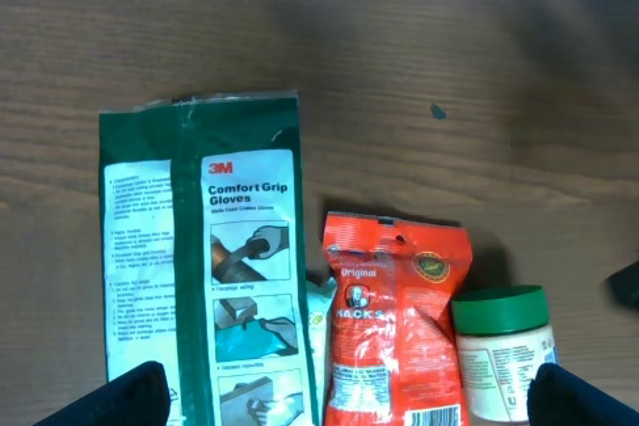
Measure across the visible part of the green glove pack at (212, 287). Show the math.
Real span ~ 12.9 cm
Endpoints: (105, 295), (303, 281)
Apparent span = sqrt((303 - 105)**2 + (295 - 281)**2) = 198 px
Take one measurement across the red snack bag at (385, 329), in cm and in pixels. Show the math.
Real span ~ 8.6 cm
Endpoints: (332, 329), (452, 329)
Apparent span = 452 - 332 = 120 px
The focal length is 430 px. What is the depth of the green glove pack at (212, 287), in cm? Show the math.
Distance = focal length * real span / apparent span = 430 * 12.9 / 198 = 28.0 cm
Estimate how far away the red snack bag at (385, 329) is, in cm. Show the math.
Distance = focal length * real span / apparent span = 430 * 8.6 / 120 = 30.8 cm
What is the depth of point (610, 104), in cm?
38.9
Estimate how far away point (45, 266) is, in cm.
28.1
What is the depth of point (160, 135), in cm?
28.8
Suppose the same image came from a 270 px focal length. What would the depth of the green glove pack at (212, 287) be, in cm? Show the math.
Distance = focal length * real span / apparent span = 270 * 12.9 / 198 = 17.6 cm
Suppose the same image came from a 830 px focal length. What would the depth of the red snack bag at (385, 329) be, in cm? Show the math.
Distance = focal length * real span / apparent span = 830 * 8.6 / 120 = 59.5 cm
